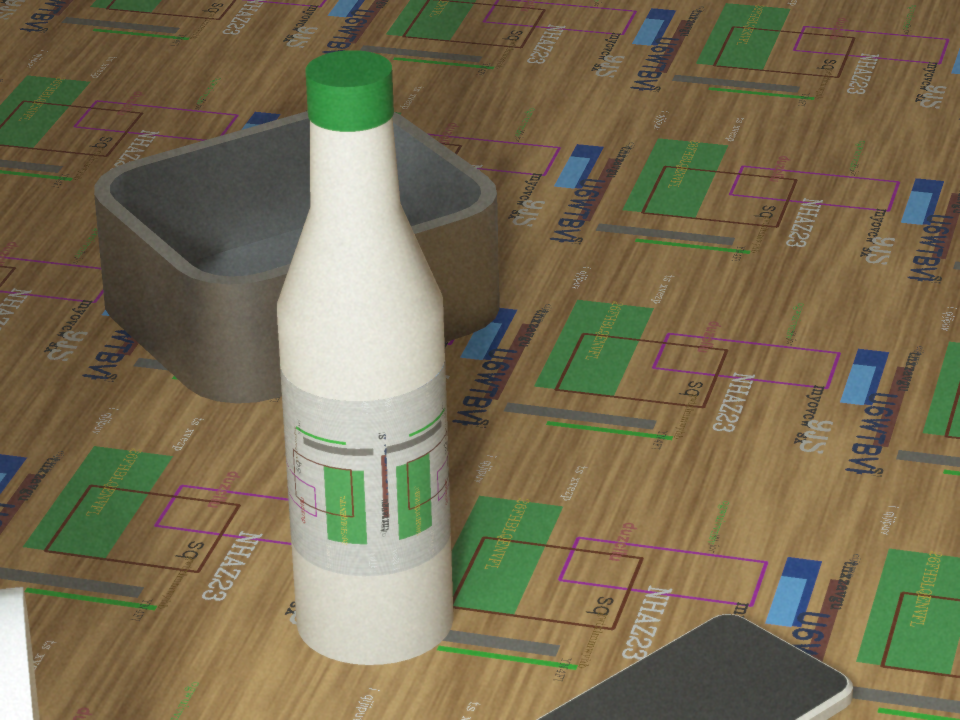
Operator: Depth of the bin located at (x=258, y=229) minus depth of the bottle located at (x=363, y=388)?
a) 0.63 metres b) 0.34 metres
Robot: b
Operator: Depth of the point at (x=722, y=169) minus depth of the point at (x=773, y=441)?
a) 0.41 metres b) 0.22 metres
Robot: b
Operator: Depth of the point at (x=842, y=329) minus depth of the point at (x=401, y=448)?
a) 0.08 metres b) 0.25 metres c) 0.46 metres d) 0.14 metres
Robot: b
